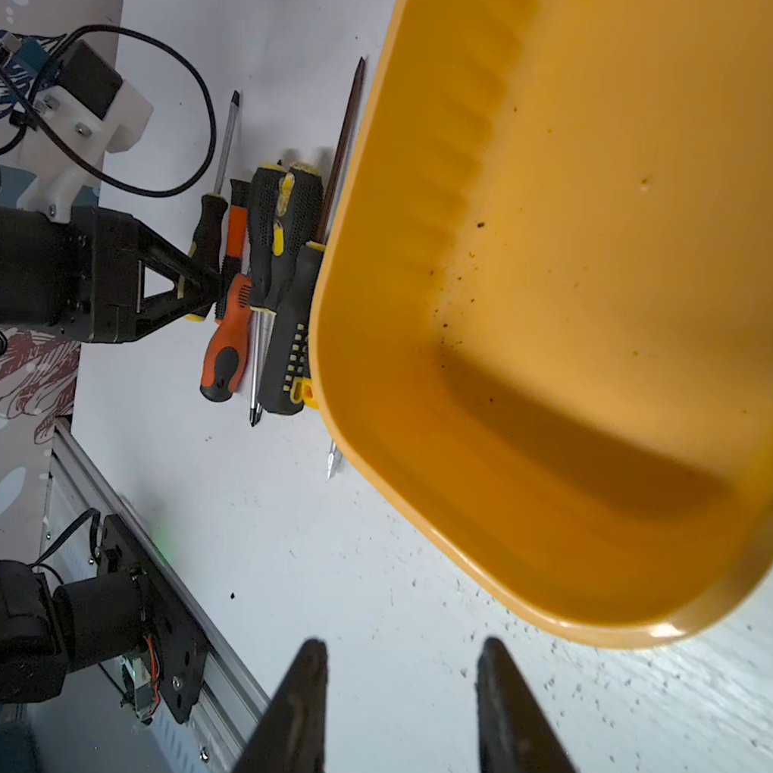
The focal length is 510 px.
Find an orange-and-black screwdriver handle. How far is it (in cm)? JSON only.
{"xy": [227, 347], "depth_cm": 33.2}
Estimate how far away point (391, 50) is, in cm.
17.1
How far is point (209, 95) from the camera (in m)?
0.392
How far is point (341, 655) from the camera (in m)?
0.279
